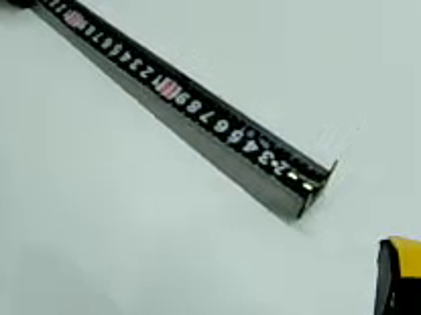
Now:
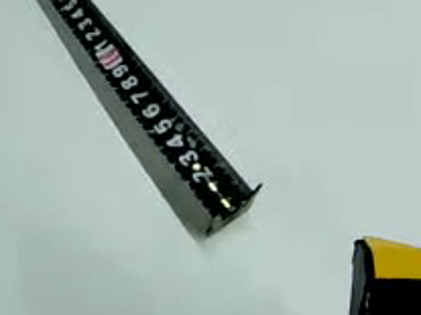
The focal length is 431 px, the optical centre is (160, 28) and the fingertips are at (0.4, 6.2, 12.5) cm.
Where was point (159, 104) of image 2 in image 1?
[227, 119]
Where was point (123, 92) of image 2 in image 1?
[191, 116]
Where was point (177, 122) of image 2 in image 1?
[248, 130]
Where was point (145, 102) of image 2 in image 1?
[214, 120]
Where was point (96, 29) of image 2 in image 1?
[148, 67]
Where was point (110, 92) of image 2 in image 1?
[181, 118]
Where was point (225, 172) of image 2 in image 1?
[300, 161]
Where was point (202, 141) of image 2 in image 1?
[274, 141]
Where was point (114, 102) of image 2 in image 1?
[186, 126]
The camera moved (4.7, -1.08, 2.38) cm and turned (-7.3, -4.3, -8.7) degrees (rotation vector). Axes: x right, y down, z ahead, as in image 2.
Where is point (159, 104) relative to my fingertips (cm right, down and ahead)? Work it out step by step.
In image 1: (227, 119)
Lens distortion: small
Without the rotation = (227, 119) rotated by (7.3, 4.3, 8.7) degrees = (248, 75)
Parallax in x = 248 - 159 = 89 px
Pixels from centre = 248 - 160 = 88 px
Depth = (focal length * move right - pixels from centre * move ahead) / parallax = (431 * 4.7 - 88 * 2.38) / 89 = (2025.7 - 209.44) / 89 = 1816.26 / 89 = 20.4 cm
Right of the camera = (x - centre x) * depth / focal length = (159 - 160) * 20.4 / 431 = 0.0 cm
Down from the camera = (y - centre y) * depth / focal length = (104 - 28) * 20.4 / 431 = 3.6 cm
Offset = (right, down, depth) - fingertips = (0.0, 3.6, 20.4) - (0.4, 6.2, 12.5) = (-0.4, -2.6, 7.9) cm
Between the fingers? no
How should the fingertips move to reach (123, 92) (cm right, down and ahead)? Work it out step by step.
In image 1: (191, 116)
Lens distortion: small
Without the rotation = (191, 116) rotated by (7.3, 4.3, 8.7) degrees = (213, 67)
Parallax in x = 213 - 123 = 90 px
Pixels from centre = 213 - 160 = 53 px
Depth = (focal length * move right - pixels from centre * move ahead) / parallax = (431 * 4.7 - 53 * 2.38) / 90 = (2025.7 - 126.14) / 90 = 1899.56 / 90 = 21.1 cm
Right of the camera = (x - centre x) * depth / focal length = (123 - 160) * 21.1 / 431 = -1.8 cm
Down from the camera = (y - centre y) * depth / focal length = (92 - 28) * 21.1 / 431 = 3.1 cm
Offset = (right, down, depth) - fingertips = (-1.8, 3.1, 21.1) - (0.4, 6.2, 12.5) = (-2.2, -3.1, 8.6) cm
Between the fingers? no
